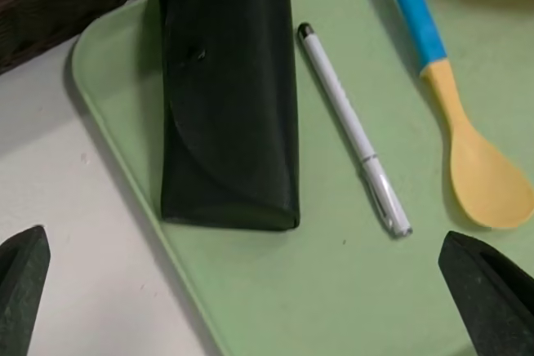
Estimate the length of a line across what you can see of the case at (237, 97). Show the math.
Physical size ≈ 6.8 cm
Endpoints: (164, 99), (296, 97)
Size in pixels = √((296 − 164)² + (99 − 97)²) = 132 px
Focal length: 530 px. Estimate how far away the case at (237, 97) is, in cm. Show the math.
Depth = focal length × physical size ÷ size in pixels = 530 × 6.8 ÷ 132 = 27.3 cm
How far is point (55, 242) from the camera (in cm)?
29.4
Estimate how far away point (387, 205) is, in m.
0.289
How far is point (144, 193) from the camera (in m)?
0.297
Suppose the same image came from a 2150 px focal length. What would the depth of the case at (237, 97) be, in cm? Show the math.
Depth = focal length × physical size ÷ size in pixels = 2150 × 6.8 ÷ 132 = 110.8 cm
